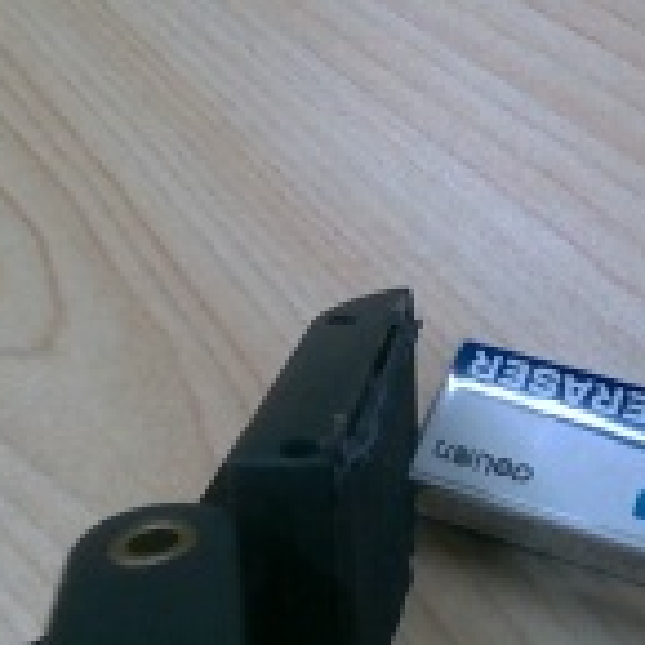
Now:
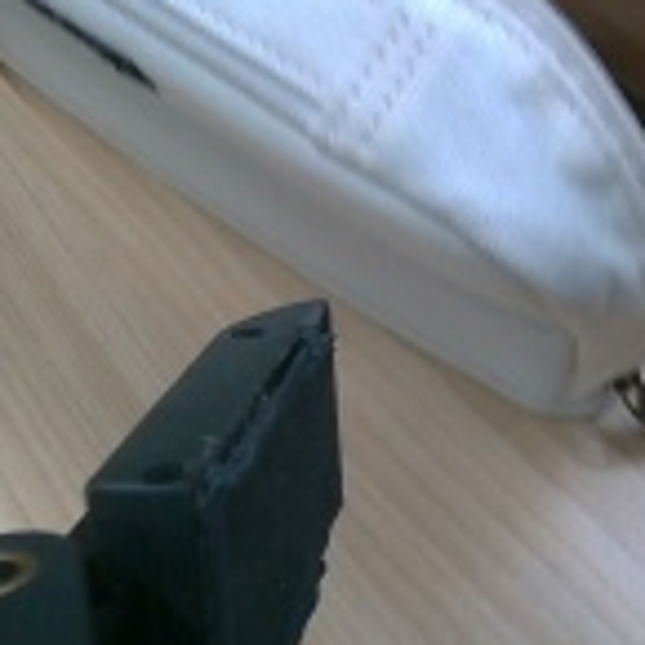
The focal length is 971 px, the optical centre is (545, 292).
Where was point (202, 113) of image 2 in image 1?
out of view
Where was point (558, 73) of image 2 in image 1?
out of view
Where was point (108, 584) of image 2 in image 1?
on the gripper
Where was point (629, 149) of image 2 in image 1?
out of view
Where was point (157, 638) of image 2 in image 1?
on the gripper
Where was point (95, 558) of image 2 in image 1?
on the gripper
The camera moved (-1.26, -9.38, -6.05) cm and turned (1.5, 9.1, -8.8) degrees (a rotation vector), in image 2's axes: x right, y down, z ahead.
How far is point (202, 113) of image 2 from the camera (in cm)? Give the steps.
In image 1: out of view, so can't triangulate
Estimated depth ≈ 15.3 cm
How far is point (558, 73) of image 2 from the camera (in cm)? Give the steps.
In image 1: out of view, so can't triangulate
Estimated depth ≈ 14.1 cm
